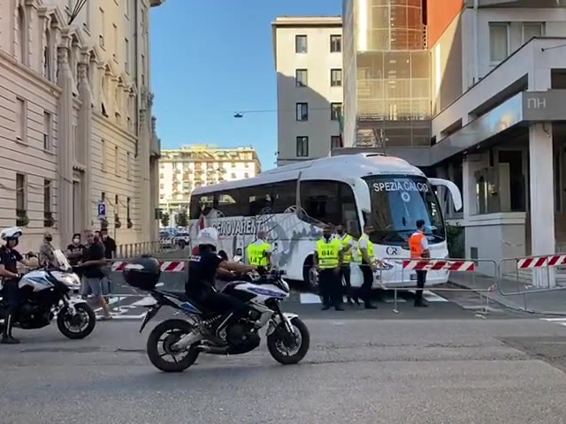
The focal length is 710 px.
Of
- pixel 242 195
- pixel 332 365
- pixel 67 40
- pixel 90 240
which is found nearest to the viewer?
pixel 332 365

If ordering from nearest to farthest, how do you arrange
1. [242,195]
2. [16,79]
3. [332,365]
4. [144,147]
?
[332,365]
[242,195]
[16,79]
[144,147]

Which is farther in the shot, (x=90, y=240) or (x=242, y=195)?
(x=242, y=195)

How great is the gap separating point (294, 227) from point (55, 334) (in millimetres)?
9369

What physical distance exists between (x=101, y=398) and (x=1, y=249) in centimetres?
486

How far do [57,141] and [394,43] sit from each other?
57.9 ft

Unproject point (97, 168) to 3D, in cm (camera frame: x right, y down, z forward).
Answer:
(-1055, -249, 4048)

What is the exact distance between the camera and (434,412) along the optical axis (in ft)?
20.9

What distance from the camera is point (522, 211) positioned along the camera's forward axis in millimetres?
24902

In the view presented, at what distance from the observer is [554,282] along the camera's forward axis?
18.4 metres

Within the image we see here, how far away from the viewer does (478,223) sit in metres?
24.4

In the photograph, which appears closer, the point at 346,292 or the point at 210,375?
the point at 210,375

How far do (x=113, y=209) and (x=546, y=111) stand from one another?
3084cm

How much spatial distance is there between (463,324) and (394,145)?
918 inches

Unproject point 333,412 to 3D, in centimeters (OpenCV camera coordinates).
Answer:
(46, 183, 643)

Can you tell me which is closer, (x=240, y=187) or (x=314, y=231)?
(x=314, y=231)

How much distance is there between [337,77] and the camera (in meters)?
63.1

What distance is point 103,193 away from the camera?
41766mm

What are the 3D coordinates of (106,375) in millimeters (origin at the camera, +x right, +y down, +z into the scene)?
(-2019, 1878, 8131)

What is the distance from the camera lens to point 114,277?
2290cm

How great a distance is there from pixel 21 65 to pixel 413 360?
2527 centimetres

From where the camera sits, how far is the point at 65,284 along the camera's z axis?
10.7 meters

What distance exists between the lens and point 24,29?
99.7ft
